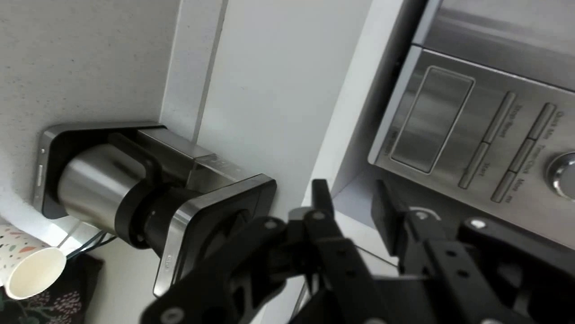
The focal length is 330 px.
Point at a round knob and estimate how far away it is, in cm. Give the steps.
Pixel: (562, 167)
Opposite edges: (560, 155), (560, 195)
Apparent span = 195 - 155 = 40 px
Actual span ~ 2.4 cm
Depth = focal length * actual span / apparent span = 330 * 2.4 / 40 = 19.8 cm
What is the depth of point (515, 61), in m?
0.20
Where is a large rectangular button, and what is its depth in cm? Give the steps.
Pixel: (446, 87)
Opposite edges: (410, 166), (452, 72)
Apparent span = sqrt((452 - 410)**2 + (166 - 72)**2) = 103 px
Actual span ~ 6.9 cm
Depth = focal length * actual span / apparent span = 330 * 6.9 / 103 = 22.1 cm
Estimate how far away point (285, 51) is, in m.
0.63
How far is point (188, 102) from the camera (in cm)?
73.2
